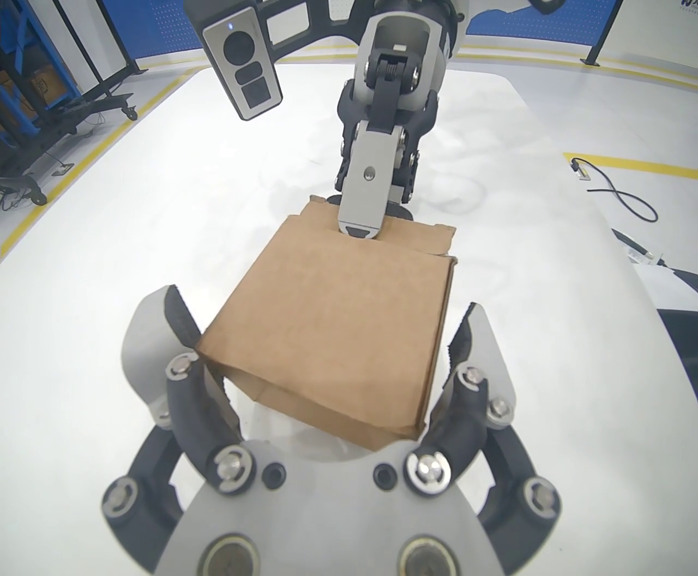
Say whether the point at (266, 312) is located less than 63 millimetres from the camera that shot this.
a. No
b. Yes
a
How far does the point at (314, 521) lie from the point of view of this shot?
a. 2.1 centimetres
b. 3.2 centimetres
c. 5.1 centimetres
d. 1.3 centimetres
c
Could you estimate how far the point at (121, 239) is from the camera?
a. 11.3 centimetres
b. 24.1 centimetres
b
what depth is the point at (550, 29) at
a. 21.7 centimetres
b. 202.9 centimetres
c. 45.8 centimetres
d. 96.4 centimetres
b
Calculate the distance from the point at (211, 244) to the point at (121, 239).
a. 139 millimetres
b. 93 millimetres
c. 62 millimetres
b
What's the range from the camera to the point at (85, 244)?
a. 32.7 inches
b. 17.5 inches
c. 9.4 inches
c
